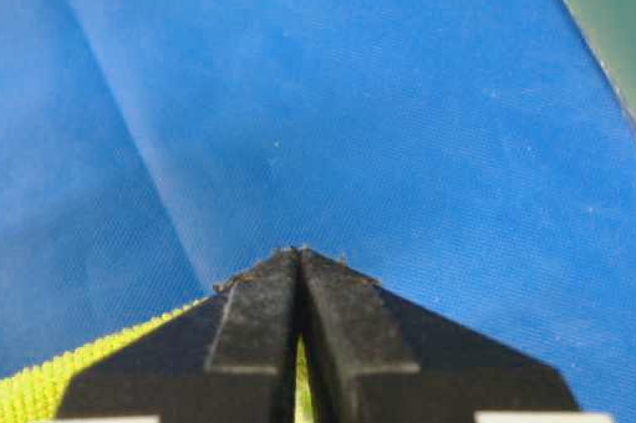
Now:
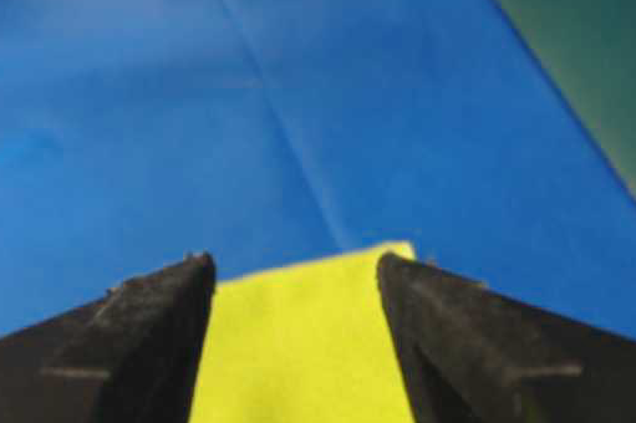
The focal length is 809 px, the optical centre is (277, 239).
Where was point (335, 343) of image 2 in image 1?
hidden
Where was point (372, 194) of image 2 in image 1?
[179, 105]
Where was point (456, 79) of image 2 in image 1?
out of view
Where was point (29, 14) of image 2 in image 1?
out of view
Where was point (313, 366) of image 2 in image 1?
hidden
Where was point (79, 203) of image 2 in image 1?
out of view
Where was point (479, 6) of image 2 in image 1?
out of view
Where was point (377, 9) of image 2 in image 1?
out of view
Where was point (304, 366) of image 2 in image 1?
hidden
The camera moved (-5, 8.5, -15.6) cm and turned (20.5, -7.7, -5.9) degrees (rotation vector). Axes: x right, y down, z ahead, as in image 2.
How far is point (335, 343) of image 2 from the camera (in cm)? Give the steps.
Same point in image 1: hidden, so can't triangulate
Estimated depth ~ 40.4 cm
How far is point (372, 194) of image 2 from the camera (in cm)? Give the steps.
Same point in image 1: (179, 105)
Lens distortion: small
Without the rotation = (179, 105) rotated by (-20.5, 7.7, 5.9) degrees = (288, 394)
Shift in y = 394 - 194 = 200 px
Pixels from centre = 394 - 239 = 155 px
Depth = (focal length * move down - pixels from centre * move ahead) / shift = (809 * 8.5 - 155 * (-15.6)) / 200 = (6876.5 - (-2418)) / 200 = 9294.5 / 200 = 46.5 cm
